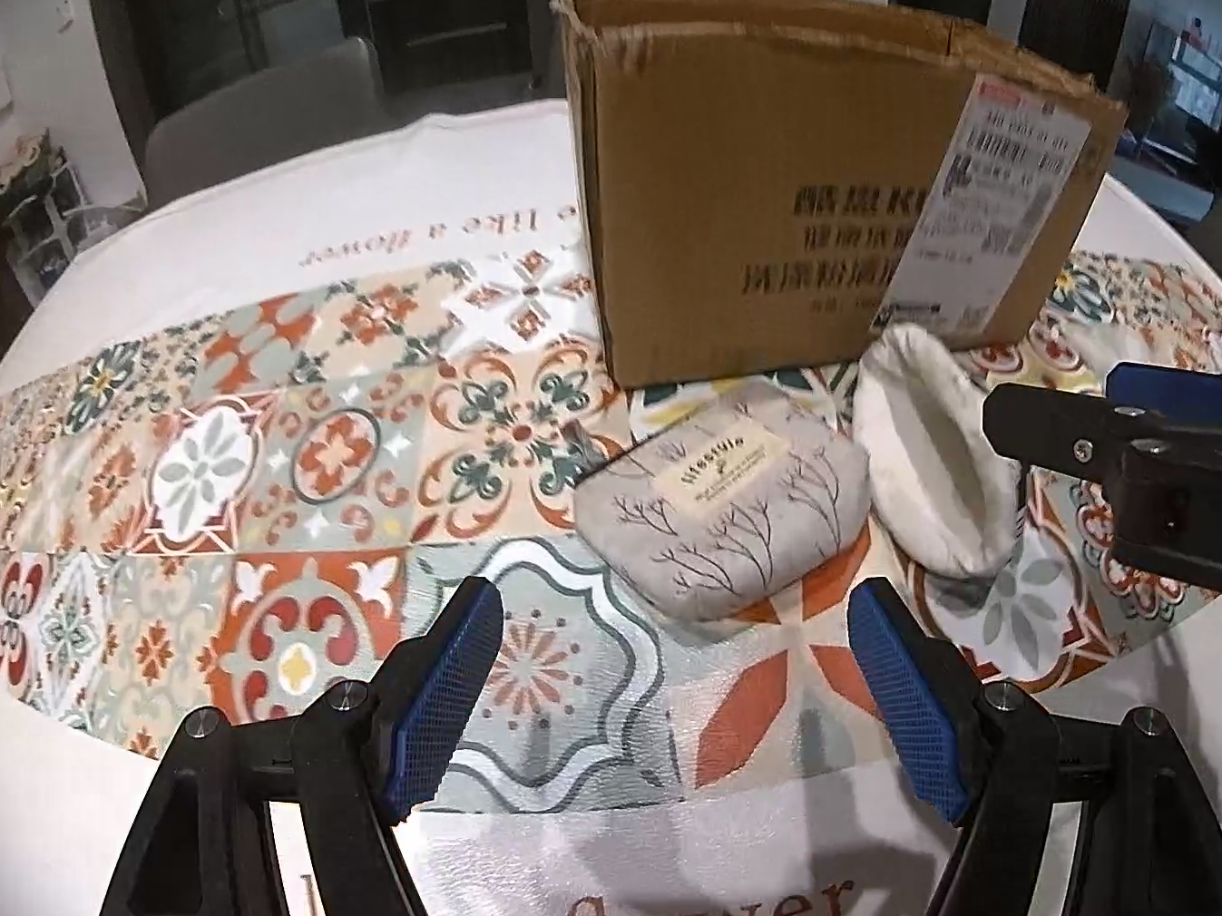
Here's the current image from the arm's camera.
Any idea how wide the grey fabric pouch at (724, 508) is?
Approximately 9.1 centimeters.
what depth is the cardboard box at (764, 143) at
It's about 15.6 centimeters away.
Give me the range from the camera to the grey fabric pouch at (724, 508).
The grey fabric pouch at (724, 508) sits about 18.4 centimeters away.
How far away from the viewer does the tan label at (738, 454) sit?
I'd say 20.1 centimeters.
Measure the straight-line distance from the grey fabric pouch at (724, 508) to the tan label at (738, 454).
2.5 centimeters
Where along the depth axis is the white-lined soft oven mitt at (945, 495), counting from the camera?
The depth is 18.1 centimeters.
